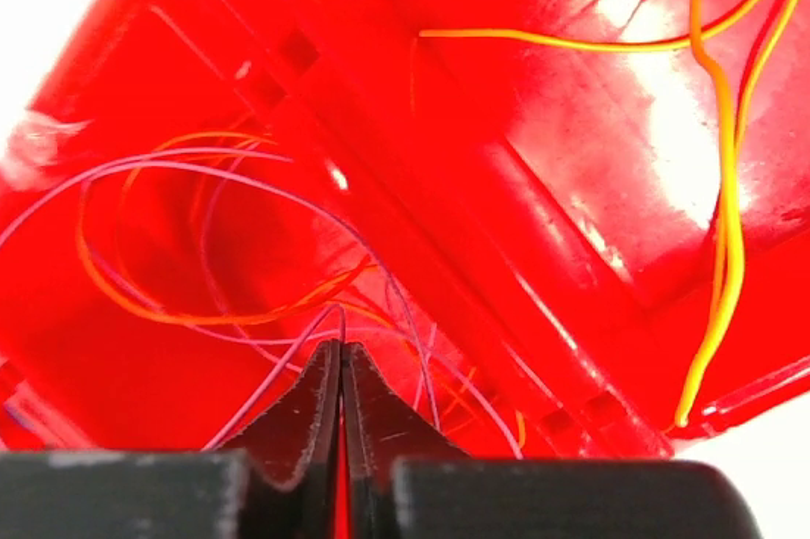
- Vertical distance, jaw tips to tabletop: 5.8cm
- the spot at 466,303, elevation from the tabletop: 7.5cm
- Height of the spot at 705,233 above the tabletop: 0.0cm
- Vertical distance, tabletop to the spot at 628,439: 7.5cm
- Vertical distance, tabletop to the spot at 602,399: 7.5cm
